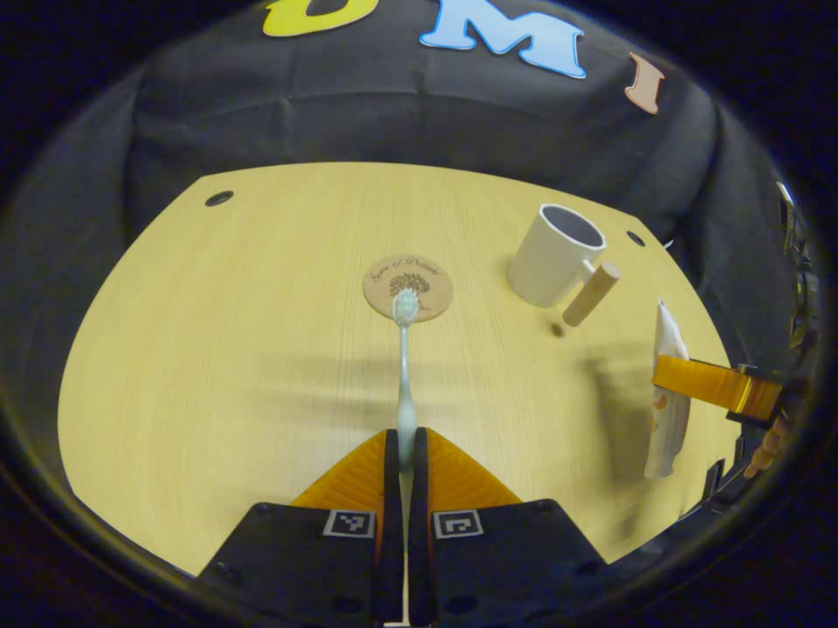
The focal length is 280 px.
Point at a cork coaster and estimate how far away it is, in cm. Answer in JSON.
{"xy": [400, 271], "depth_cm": 32.6}
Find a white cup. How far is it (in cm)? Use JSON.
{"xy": [563, 247], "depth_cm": 24.0}
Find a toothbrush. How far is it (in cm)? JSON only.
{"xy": [408, 417], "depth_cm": 14.4}
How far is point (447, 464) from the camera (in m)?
0.109
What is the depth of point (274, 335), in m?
0.263
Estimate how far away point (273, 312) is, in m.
0.279
